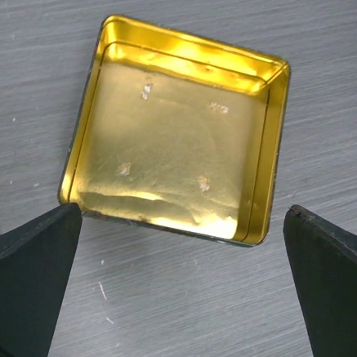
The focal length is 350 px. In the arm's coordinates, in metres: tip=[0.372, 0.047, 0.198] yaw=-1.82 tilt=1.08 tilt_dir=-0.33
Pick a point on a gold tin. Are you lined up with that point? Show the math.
Gold tin: pixel (171, 133)
Going straight down, the gripper lands at: (153, 227)
Error right in the image ≈ 0.016 m
Error up in the image ≈ 0.089 m
Image right, in the arm's axes = (cos(yaw), sin(yaw)) = (cos(-1.82), sin(-1.82)) = (-0.247, -0.969)
Image up, in the arm's axes = (-sin(yaw), cos(yaw)) = (0.969, -0.247)
Move = error right × image right + error up × image up = 0.016 × (-0.247, -0.969) + 0.089 × (0.969, -0.247) = (0.082, -0.037) m
Goal = tip + move = (0.372, 0.047) + (0.082, -0.037) = (0.454, 0.010) m
Length of the move = √(0.082² + (-0.037)²) = 0.090 m
Lined up (within 0.02 m)? 0.090 ≥ 0.02, so no
